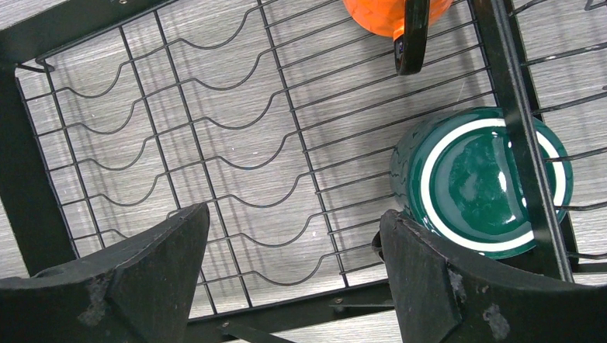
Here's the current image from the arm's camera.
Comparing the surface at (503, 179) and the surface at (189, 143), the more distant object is the surface at (189, 143).
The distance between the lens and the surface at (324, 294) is 11in.
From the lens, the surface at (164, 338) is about 4in away.
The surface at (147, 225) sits 12in from the camera.
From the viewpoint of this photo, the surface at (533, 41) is 10in away.
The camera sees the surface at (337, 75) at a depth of 11in.
